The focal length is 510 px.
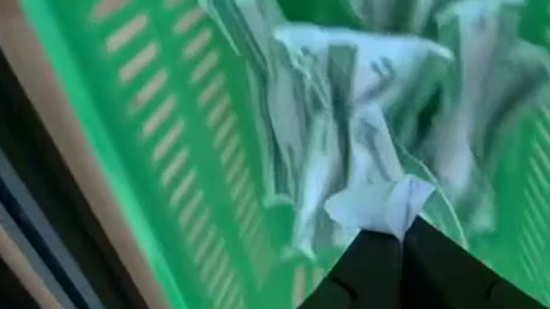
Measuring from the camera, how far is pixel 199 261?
0.461ft

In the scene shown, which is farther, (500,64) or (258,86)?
(258,86)

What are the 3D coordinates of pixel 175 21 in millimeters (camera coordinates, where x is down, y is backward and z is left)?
(-32, -123, 23)

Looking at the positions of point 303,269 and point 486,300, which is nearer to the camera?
point 486,300

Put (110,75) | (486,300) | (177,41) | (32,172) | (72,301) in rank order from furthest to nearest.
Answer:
(72,301), (32,172), (177,41), (110,75), (486,300)

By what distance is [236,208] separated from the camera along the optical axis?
16.0 centimetres

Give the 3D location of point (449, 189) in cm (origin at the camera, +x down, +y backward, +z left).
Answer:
(1.0, -13.7, -4.9)

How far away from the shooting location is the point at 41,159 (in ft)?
0.584

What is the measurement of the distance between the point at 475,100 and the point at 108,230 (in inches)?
5.88

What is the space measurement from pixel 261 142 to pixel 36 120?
76mm

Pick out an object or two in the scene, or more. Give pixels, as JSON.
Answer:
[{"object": "packet", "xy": [380, 203]}]

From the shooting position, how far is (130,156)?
0.361 feet

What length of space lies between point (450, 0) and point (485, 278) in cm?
6.9

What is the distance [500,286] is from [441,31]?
65 millimetres

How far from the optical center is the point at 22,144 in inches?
6.74

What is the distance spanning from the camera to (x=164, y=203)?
0.123m

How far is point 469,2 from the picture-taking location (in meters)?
0.107

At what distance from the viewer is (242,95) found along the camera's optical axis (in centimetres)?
15.2
